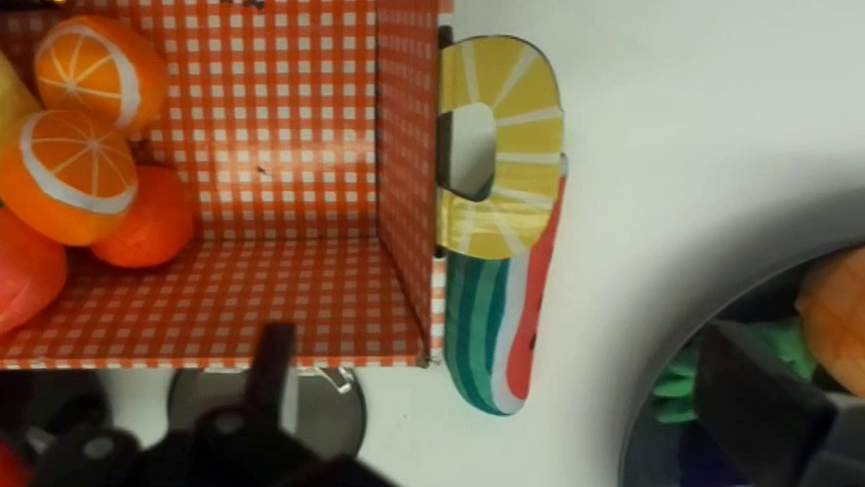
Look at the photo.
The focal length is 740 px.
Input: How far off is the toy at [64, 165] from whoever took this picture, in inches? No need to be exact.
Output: Depth: 11 in.
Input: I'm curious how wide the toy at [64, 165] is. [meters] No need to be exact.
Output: About 0.05 m across.
